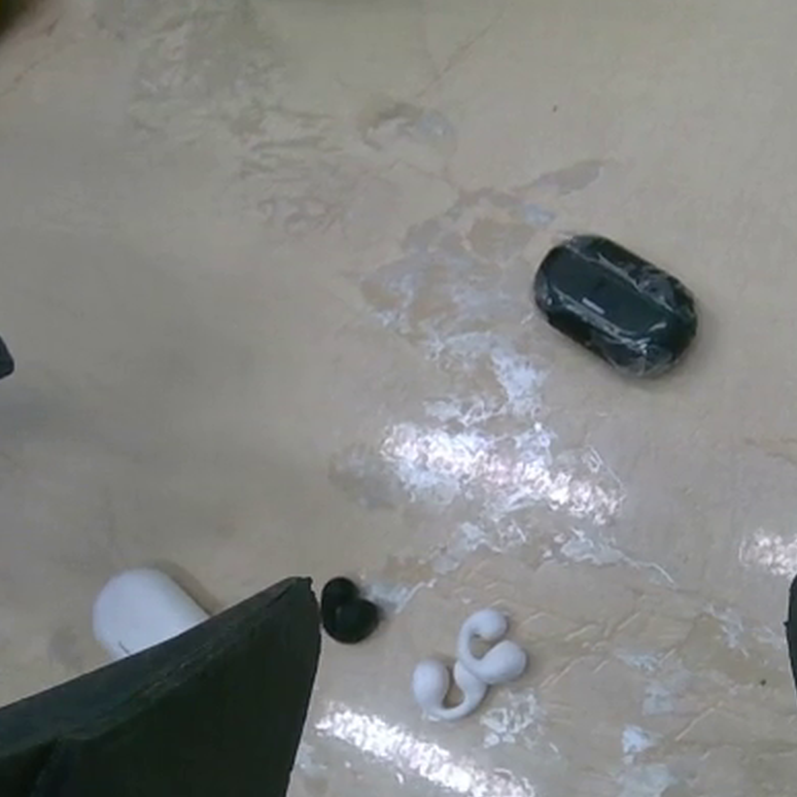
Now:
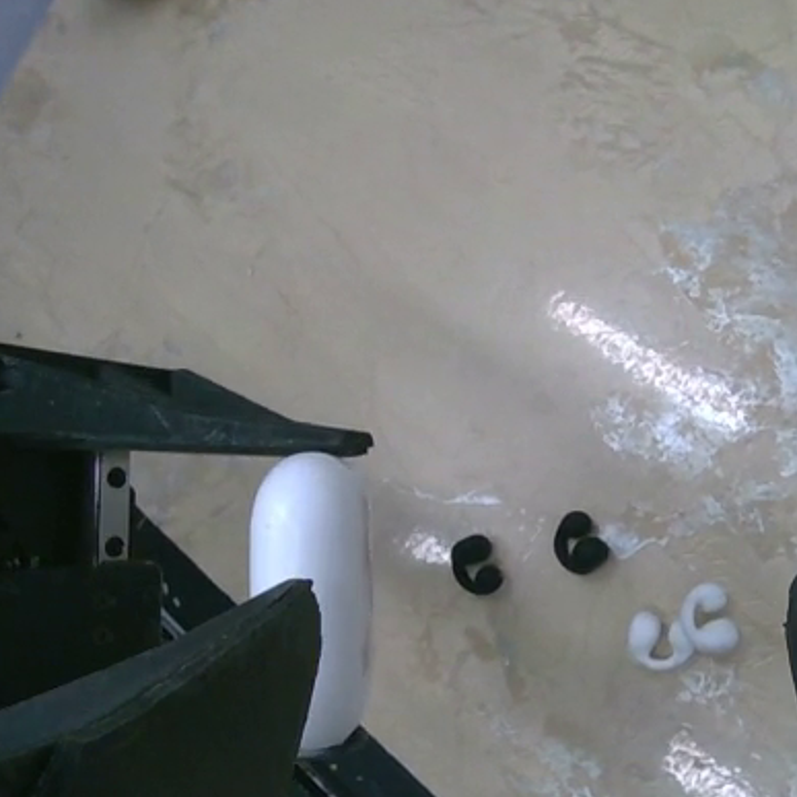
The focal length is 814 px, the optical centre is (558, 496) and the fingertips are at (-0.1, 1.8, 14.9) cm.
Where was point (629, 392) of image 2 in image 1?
[365, 443]
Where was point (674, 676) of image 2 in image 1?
[475, 721]
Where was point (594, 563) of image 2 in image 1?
[365, 626]
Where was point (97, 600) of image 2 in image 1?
out of view
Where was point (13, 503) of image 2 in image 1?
out of view
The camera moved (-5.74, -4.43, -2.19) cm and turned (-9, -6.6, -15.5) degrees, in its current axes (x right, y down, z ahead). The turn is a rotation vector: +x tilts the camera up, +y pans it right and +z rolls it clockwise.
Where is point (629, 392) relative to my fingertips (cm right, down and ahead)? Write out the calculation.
In image 1: (365, 443)
Lens distortion: small
With the camera's turn undone = (365, 443) rotated by (9, 6.6, 15.5) degrees = (496, 278)
Parallax in x = 496 - 629 = -133 px
Pixels from centre = 496 - 558 = -62 px
Depth = (focal length · move right - pixels from centre · move ahead) / parallax = (814 · (-5.74) - (-62) · (-2.19)) / (-133) = (-4672.36 - 135.78) / (-133) = -4808.14 / (-133) = 36.2 cm
Right of the camera = (x - centre x) · depth / focal length = (629 - 558) · 36.2 / 814 = 3.2 cm
Down from the camera = (y - centre y) · depth / focal length = (392 - 496) · 36.2 / 814 = -4.6 cm
Offset = (right, down, depth) - fingertips = (3.2, -4.6, 36.2) - (-0.1, 1.8, 14.9) = (3.3, -6.4, 21.3) cm
Between the fingers? no
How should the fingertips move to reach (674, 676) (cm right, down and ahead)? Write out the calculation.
In image 1: (475, 721)
Lens distortion: small
With the camera's turn undone = (475, 721) rotated by (9, 6.6, 15.5) degrees = (531, 572)
Parallax in x = 531 - 674 = -143 px
Pixels from centre = 531 - 558 = -27 px
Depth = (focal length · move right - pixels from centre · move ahead) / parallax = (814 · (-5.74) - (-27) · (-2.19)) / (-143) = (-4672.36 - 59.13) / (-143) = -4731.49 / (-143) = 33.1 cm
Right of the camera = (x - centre x) · depth / focal length = (674 - 558) · 33.1 / 814 = 4.7 cm
Down from the camera = (y - centre y) · depth / focal length = (676 - 496) · 33.1 / 814 = 7.3 cm
Offset = (right, down, depth) - fingertips = (4.7, 7.3, 33.1) - (-0.1, 1.8, 14.9) = (4.8, 5.5, 18.2) cm
Between the fingers? no
